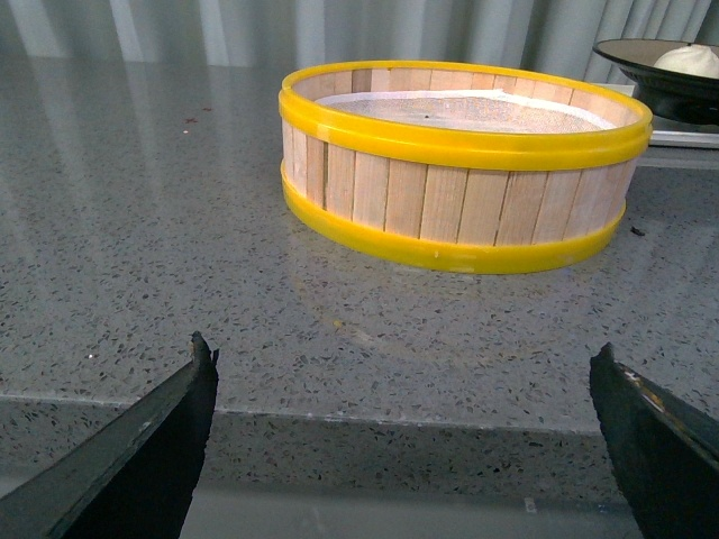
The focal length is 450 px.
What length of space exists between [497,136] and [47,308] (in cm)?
19.8

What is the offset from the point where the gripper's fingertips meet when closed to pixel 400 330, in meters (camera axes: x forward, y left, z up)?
(0.079, -0.008, -0.001)

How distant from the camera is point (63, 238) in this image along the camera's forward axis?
231mm

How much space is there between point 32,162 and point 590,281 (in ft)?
1.234

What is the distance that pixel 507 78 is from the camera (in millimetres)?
353

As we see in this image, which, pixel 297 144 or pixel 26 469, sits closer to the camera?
pixel 26 469

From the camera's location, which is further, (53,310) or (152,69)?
(152,69)

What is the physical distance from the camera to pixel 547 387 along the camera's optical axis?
15.7 cm

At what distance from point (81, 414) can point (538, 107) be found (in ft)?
1.148

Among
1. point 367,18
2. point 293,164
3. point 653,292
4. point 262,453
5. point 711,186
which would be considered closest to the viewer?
point 262,453

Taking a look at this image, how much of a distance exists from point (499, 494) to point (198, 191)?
0.794 feet

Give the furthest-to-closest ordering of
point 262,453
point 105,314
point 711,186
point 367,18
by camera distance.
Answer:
point 367,18, point 711,186, point 105,314, point 262,453

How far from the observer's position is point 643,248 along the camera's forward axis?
0.249 m

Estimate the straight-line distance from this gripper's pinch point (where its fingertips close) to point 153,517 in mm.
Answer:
55

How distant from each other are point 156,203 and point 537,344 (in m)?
0.227

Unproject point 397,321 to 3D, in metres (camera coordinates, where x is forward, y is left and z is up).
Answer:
(0.185, -0.016, -0.019)

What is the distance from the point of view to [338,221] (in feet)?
0.748

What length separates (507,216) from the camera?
0.201 metres

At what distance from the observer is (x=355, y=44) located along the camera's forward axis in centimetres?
70.7

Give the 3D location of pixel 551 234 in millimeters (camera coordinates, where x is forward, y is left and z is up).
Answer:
(211, -91, 20)

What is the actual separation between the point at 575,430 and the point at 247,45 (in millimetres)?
750

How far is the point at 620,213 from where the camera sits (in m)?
0.244

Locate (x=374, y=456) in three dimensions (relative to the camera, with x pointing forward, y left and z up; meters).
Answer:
(0.150, -0.005, -0.061)

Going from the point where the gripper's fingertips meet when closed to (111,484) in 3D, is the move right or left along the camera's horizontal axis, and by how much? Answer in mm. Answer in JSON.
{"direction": "left", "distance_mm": 44}

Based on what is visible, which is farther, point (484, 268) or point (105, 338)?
point (484, 268)

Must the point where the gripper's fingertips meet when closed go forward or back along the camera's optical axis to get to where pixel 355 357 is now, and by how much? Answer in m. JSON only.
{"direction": "forward", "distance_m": 0.065}

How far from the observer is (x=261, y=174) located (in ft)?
1.050
